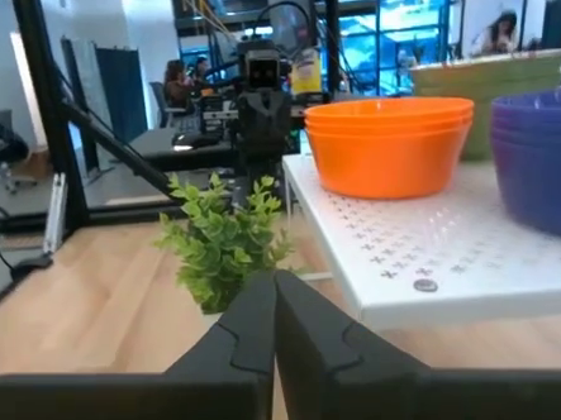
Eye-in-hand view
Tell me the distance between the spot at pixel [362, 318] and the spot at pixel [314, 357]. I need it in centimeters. about 10.6 cm
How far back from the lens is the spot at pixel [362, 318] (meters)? about 0.170 m
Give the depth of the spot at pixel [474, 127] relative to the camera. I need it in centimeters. about 36.2 cm
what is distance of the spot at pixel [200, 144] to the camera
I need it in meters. about 1.150 m
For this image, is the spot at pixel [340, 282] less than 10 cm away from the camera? no
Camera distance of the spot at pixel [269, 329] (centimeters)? about 7.2 cm
